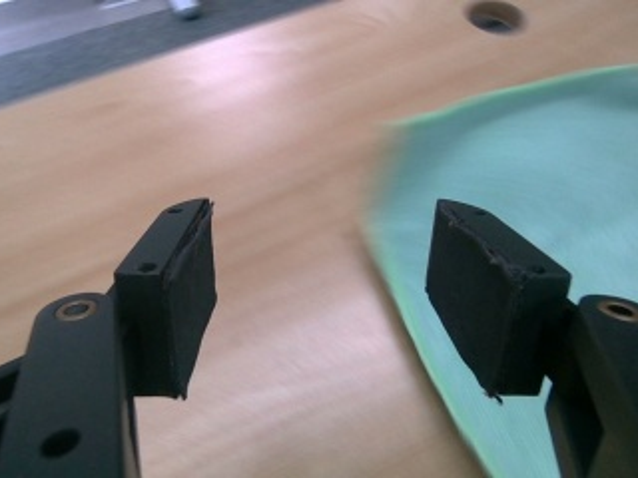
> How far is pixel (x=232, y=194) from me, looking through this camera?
I'd say 0.269 m.
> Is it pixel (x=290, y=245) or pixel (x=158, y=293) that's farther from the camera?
That's pixel (x=290, y=245).
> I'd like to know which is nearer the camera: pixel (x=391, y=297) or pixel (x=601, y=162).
Closer: pixel (x=391, y=297)
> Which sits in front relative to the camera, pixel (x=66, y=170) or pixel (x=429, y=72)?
Pixel (x=66, y=170) is in front.
